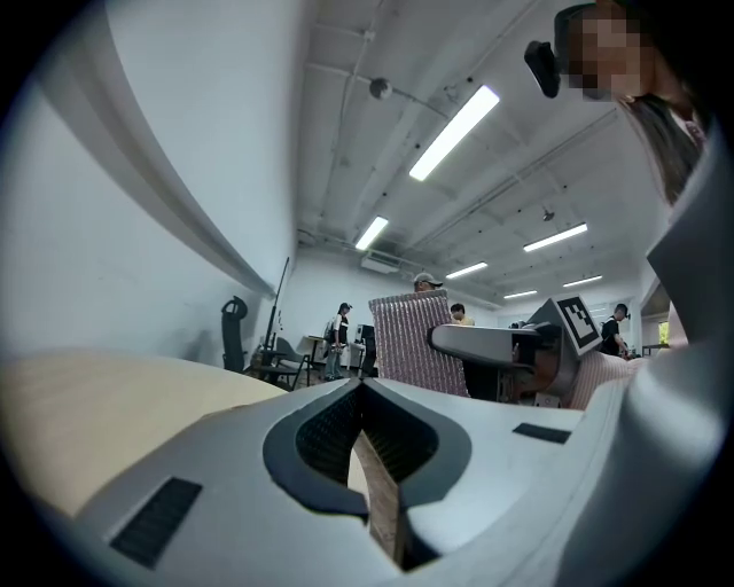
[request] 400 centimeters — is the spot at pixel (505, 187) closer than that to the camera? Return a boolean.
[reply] True
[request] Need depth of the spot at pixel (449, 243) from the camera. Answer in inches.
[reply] Roughly 148.3 inches.
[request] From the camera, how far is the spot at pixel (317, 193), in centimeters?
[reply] Roughly 264.6 centimeters.
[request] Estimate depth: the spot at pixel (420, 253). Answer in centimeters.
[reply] Roughly 440.2 centimeters.
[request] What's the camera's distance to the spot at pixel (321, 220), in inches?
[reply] Roughly 134.7 inches.
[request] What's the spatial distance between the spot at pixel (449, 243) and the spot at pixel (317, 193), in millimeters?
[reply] Roughly 3051 millimeters.
